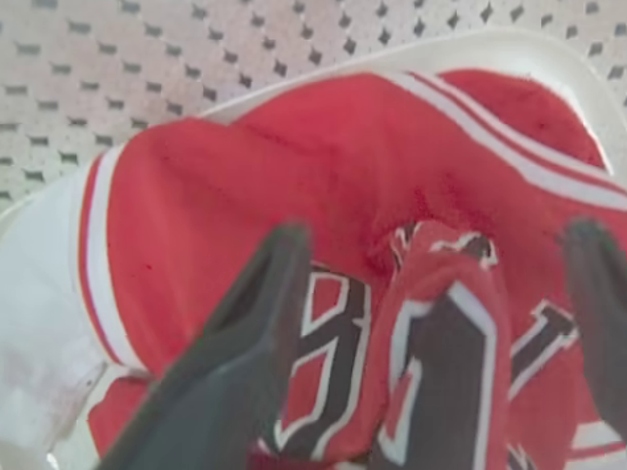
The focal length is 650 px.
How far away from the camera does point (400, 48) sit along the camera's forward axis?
0.778 ft

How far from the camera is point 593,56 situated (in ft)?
0.74

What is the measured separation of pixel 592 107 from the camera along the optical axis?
235 millimetres

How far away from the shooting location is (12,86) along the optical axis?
188mm
